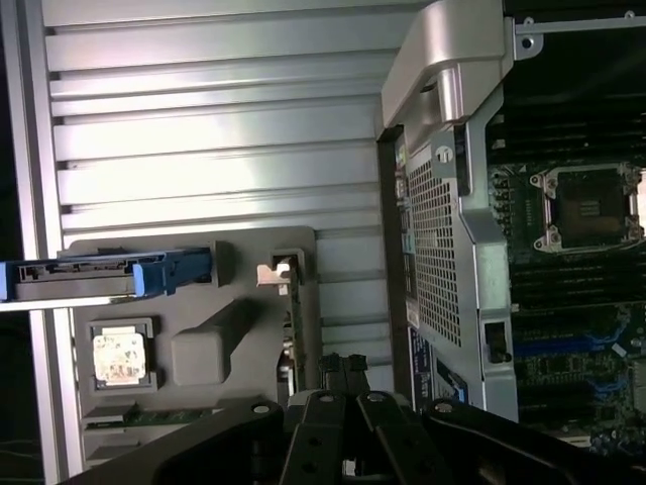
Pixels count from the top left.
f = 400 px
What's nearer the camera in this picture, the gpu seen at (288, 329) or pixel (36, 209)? The gpu seen at (288, 329)
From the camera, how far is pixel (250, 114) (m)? Roughly 0.354m
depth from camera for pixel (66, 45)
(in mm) Roughly 353mm
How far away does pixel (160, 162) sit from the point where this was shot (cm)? Roughly 35.5cm
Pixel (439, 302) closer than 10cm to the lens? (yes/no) No
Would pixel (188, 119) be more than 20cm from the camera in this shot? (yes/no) Yes
